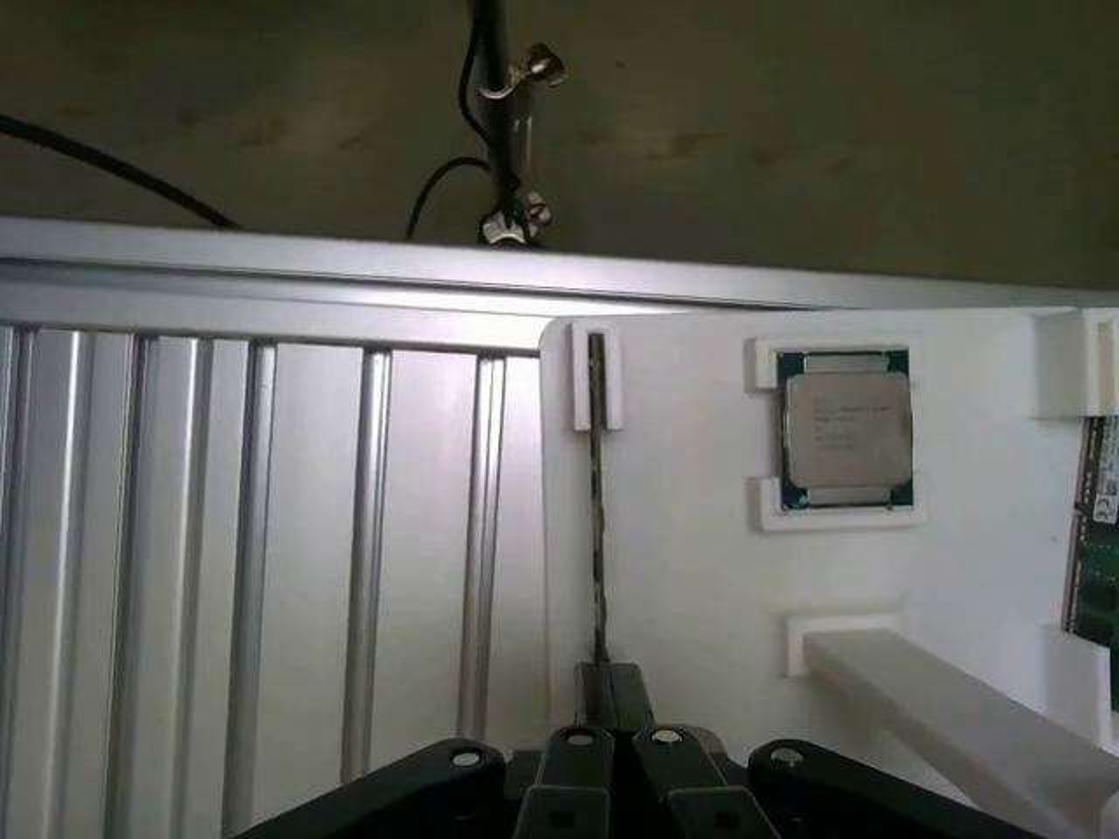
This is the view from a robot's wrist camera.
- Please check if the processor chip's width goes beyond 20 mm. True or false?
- True
